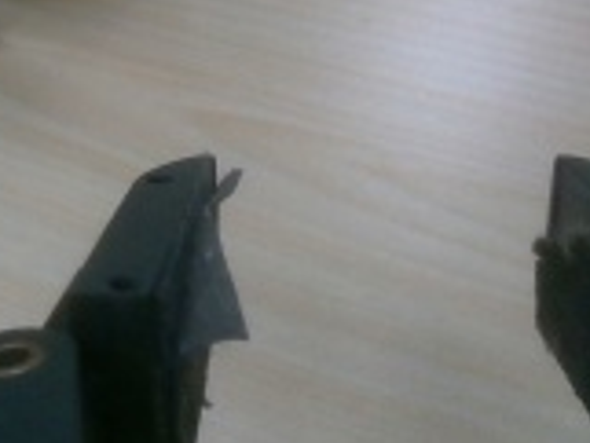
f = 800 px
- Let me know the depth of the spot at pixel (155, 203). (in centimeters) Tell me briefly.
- The spot at pixel (155, 203) sits about 8.9 cm away.
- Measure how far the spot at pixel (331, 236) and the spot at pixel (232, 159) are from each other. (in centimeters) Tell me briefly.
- It's about 3.6 cm.
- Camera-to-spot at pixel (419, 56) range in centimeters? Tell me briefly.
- Close to 24.0 cm.
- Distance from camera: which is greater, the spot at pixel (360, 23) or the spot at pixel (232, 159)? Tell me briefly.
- Probably the spot at pixel (360, 23).
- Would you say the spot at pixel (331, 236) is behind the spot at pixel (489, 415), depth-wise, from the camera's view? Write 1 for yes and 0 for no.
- 1
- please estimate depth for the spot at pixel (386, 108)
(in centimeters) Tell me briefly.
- About 22.3 cm from the camera.
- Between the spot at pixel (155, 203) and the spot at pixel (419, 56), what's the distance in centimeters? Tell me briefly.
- The distance is about 16.7 cm.
